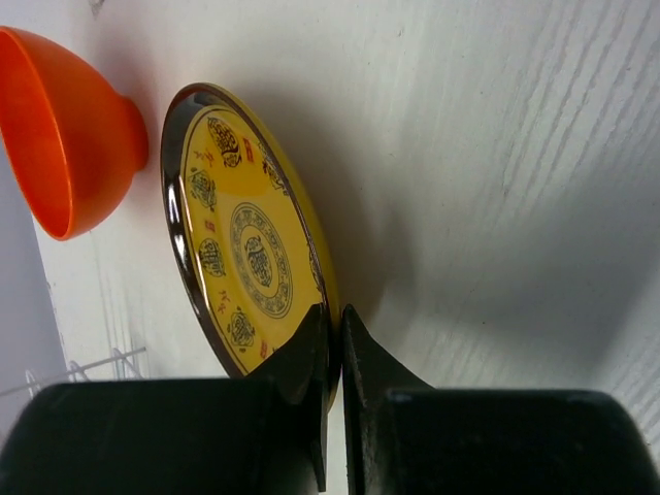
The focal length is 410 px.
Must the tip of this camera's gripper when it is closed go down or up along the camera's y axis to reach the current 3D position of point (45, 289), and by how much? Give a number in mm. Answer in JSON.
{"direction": "down", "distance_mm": 33}

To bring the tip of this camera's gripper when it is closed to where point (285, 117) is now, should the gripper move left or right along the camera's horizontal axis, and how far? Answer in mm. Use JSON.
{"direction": "left", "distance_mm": 20}

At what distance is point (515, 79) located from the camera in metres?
0.105

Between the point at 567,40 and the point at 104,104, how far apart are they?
0.687 feet

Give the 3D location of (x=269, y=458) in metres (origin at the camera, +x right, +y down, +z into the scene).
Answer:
(-0.007, 0.020, 0.039)

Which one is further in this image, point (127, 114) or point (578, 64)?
point (127, 114)

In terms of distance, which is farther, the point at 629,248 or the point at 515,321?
the point at 515,321

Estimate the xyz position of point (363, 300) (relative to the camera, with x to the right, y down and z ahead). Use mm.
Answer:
(10, 19, 162)

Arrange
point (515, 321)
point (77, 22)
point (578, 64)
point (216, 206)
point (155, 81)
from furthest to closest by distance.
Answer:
point (77, 22) > point (155, 81) > point (216, 206) > point (515, 321) > point (578, 64)

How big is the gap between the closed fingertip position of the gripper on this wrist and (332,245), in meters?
0.026

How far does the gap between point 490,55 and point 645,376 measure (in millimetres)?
93

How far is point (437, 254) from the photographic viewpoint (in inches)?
5.28

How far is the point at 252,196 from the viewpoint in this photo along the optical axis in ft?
0.571

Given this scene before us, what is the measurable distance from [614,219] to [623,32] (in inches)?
1.65

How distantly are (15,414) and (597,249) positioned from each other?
82.4 centimetres

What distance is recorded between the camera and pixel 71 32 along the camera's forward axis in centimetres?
27.2

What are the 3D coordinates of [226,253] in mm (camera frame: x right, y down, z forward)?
(-57, 0, 205)

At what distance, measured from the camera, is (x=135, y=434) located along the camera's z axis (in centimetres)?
3.2

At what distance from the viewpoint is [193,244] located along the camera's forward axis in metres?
0.217

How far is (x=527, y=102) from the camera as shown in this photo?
4.12 inches

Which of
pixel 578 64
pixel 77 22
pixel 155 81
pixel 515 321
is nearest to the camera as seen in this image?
pixel 578 64

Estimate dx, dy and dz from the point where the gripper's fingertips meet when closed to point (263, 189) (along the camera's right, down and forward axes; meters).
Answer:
(-0.029, -0.044, 0.017)

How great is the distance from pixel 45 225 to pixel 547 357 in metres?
0.274

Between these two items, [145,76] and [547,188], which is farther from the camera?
[145,76]

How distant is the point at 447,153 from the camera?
0.402 ft

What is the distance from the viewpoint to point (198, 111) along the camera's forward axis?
16.8cm

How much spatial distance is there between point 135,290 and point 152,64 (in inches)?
7.13
